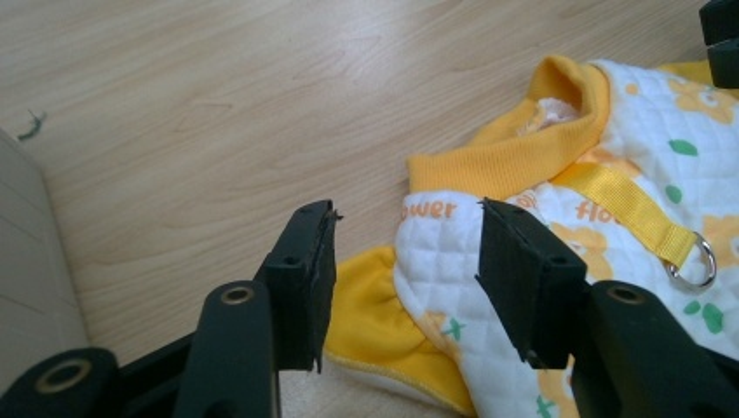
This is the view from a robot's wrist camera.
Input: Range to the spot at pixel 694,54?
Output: The depth is 22.0 cm.
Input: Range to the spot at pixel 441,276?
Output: The depth is 13.3 cm.
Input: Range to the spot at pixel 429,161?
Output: The depth is 15.6 cm.
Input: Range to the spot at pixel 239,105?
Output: The depth is 20.0 cm.
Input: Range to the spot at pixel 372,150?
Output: The depth is 18.4 cm.
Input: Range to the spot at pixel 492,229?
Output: The depth is 9.0 cm.
